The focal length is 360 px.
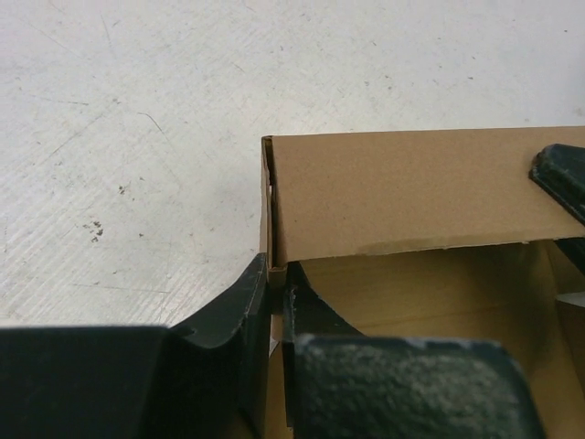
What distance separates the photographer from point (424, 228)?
0.111m

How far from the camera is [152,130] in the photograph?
213mm

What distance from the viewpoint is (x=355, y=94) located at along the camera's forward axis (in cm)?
24.9

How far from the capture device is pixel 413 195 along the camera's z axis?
11.8 centimetres

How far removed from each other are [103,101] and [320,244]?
0.179m

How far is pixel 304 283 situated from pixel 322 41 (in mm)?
212

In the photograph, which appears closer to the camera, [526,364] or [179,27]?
[526,364]

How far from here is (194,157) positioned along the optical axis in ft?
0.697

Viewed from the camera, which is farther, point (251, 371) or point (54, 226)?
point (54, 226)

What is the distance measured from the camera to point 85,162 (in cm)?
20.0

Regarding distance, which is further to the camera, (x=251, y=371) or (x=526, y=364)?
(x=526, y=364)

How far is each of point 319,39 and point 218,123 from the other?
0.340 ft

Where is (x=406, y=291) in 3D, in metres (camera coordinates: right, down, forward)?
(0.066, 0.038, 0.203)

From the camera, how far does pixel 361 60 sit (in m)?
0.260

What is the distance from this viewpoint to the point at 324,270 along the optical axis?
0.656ft

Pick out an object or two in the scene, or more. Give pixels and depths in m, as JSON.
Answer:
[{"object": "box", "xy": [411, 193], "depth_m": 0.118}]

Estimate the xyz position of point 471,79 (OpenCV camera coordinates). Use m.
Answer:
(0.140, -0.112, 0.275)

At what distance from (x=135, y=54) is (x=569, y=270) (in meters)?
0.295
